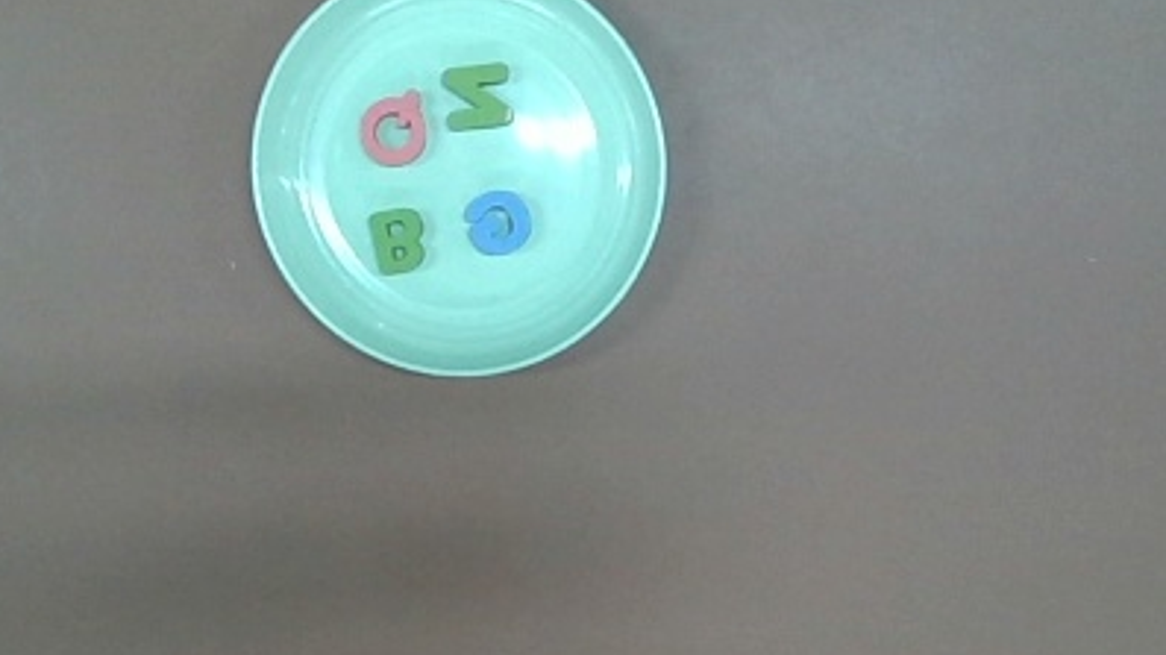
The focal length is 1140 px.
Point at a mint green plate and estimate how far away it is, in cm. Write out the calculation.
Location: (456, 139)
Edges: (254, 165), (665, 165)
Span in the image = 665 - 254 = 411 px
Actual span ~ 19.8 cm
Depth = focal length * actual span / span in the image = 1140 * 19.8 / 411 = 54.9 cm
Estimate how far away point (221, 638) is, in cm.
60.6
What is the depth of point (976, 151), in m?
0.559
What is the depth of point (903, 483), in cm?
58.5
